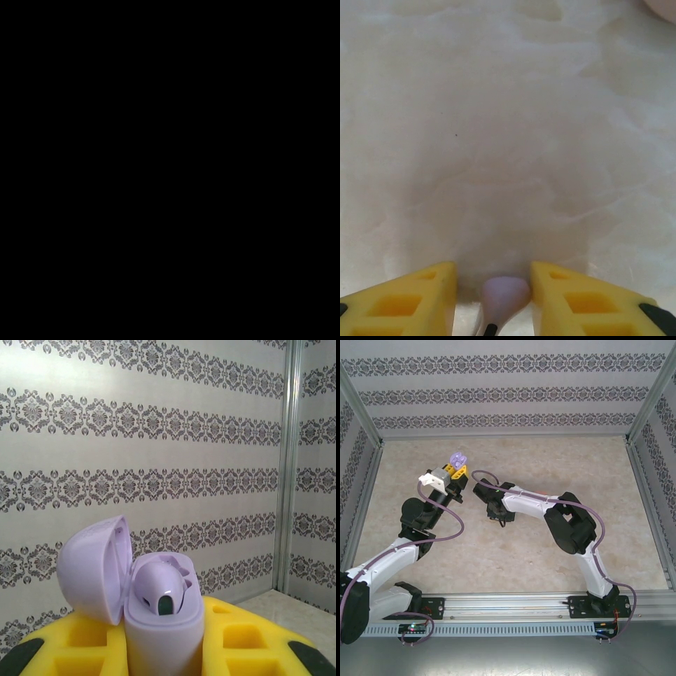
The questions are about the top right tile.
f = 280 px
**Question:** how far is the purple earbud seen at 505,293 away from the gripper tips
**Answer:** 0.3 inches

